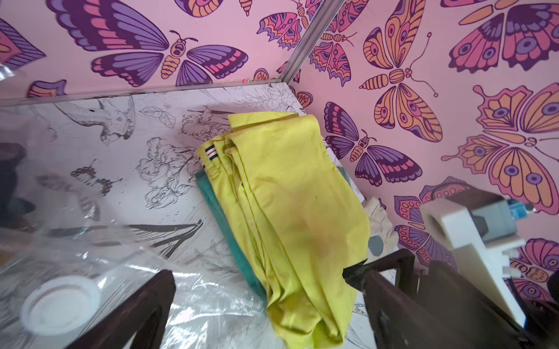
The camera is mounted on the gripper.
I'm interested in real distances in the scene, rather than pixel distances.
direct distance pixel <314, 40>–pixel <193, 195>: 55.6 centimetres.
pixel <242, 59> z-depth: 52.2 centimetres.
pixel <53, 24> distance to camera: 27.1 centimetres.
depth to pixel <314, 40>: 60.1 centimetres.
